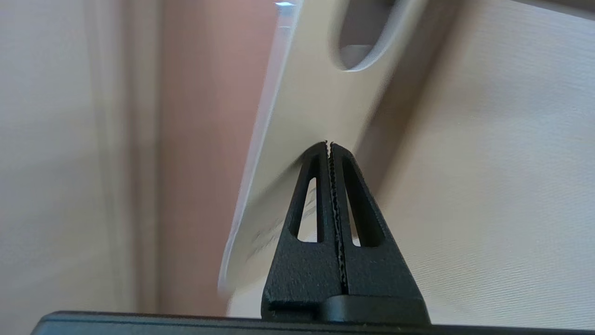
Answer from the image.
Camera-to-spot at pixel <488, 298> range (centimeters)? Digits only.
15.9
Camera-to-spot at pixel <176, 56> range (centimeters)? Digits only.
45.2
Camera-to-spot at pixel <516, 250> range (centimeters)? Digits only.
14.4
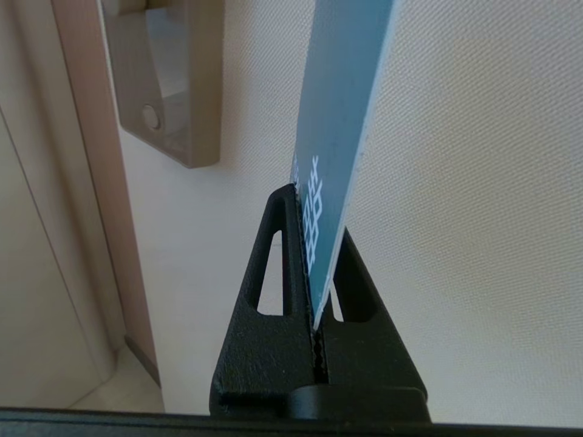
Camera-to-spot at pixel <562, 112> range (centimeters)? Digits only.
10.7
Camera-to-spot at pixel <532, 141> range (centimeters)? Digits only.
11.5
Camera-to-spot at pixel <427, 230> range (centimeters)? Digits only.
15.1
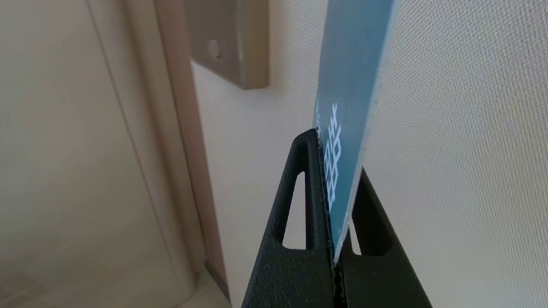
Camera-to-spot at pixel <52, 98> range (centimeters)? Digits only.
54.7
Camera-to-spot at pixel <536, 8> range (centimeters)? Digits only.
10.5
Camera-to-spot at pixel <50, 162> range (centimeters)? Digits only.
58.7
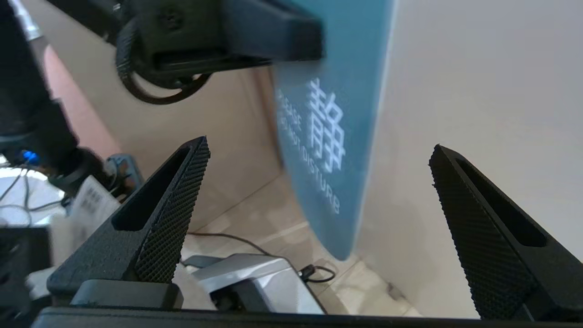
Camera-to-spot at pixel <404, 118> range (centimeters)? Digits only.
38.4
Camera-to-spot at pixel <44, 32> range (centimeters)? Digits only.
53.0
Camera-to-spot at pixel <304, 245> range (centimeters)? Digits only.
96.8
